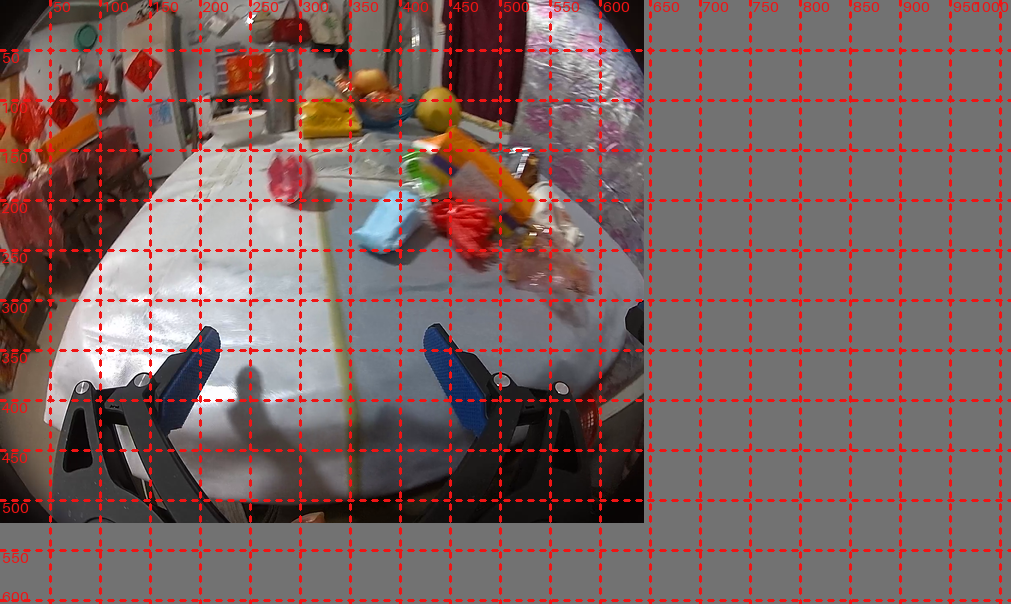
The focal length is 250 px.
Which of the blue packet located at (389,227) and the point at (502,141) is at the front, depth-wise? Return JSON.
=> {"result": "blue packet located at (389,227)"}
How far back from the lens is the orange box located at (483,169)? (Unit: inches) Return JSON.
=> {"result_in": 6.5}
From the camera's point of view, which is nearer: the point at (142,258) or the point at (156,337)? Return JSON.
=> {"result": "point at (156,337)"}
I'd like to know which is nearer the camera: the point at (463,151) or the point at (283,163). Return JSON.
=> {"result": "point at (463,151)"}
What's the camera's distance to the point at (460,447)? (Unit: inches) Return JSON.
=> {"result_in": 3.4}
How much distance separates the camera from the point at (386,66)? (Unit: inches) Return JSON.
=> {"result_in": 69.2}
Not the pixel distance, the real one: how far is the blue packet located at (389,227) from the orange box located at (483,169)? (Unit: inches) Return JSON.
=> {"result_in": 3.9}
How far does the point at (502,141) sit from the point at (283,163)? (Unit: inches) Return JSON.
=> {"result_in": 35.3}
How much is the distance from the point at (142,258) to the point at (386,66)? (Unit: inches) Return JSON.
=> {"result_in": 98.4}
